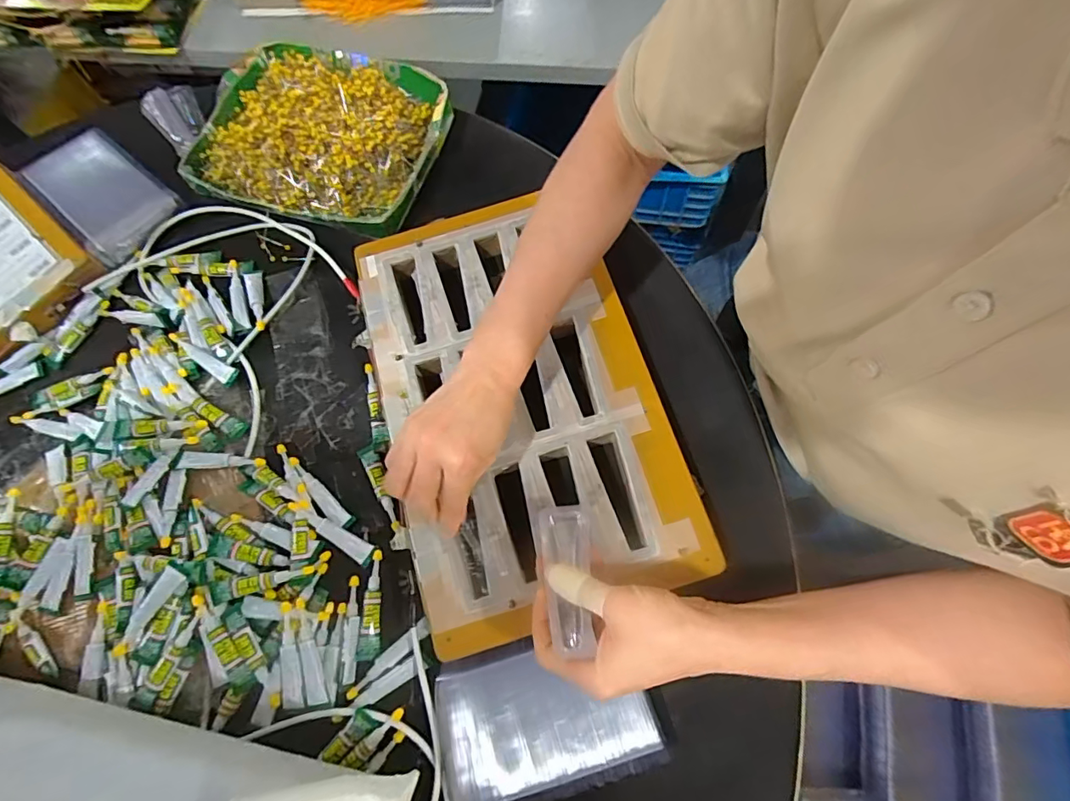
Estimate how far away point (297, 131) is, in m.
0.551
